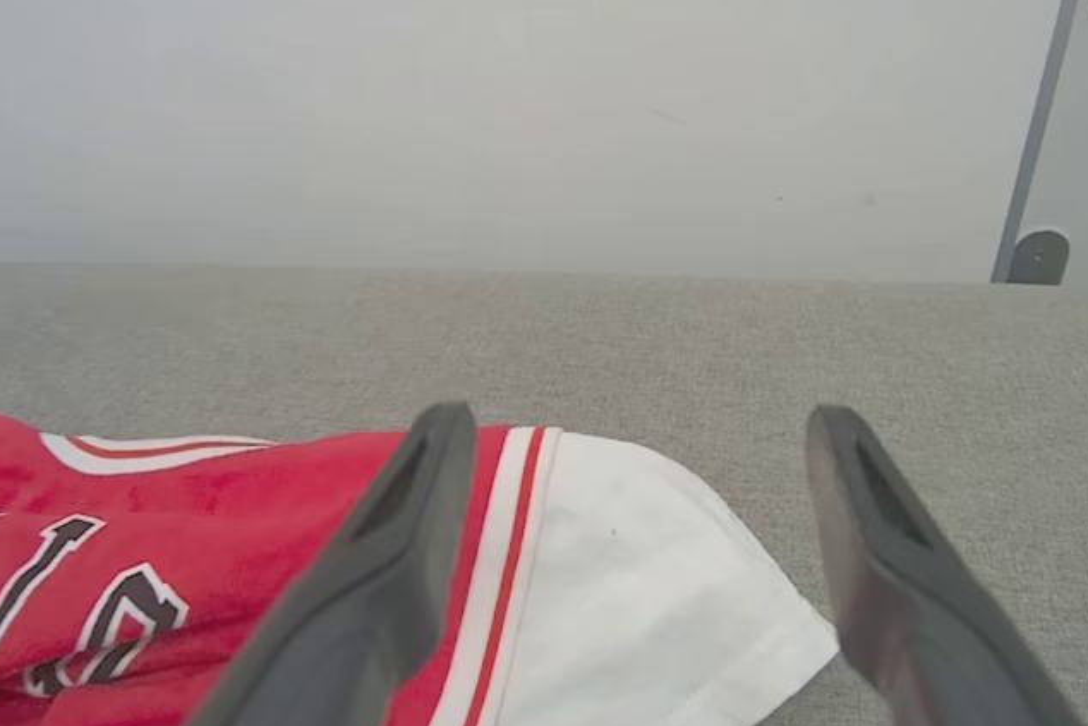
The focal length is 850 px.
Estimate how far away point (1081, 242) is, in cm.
65.8
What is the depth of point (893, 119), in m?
0.58
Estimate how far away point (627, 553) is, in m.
0.26
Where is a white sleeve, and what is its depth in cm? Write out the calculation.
Position in the image: (673, 639)
Endpoints: (521, 607), (810, 677)
Size in pixels = √((810 - 521)² + (677 - 607)²) = 297 px
Physical size ≈ 8.5 cm
Depth = focal length × physical size / size in pixels = 850 × 8.5 / 297 = 24.3 cm
